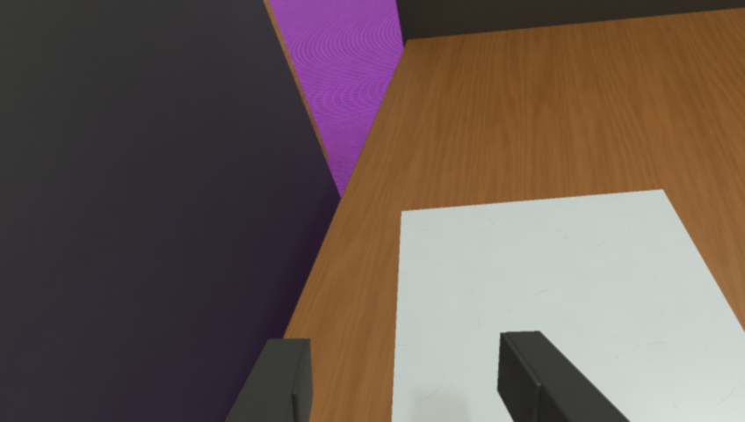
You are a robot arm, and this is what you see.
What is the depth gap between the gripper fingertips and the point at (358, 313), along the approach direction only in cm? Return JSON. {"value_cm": 30.9}
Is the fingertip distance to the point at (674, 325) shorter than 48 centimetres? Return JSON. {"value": true}
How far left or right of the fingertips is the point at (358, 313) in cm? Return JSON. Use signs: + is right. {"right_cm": -1.2}
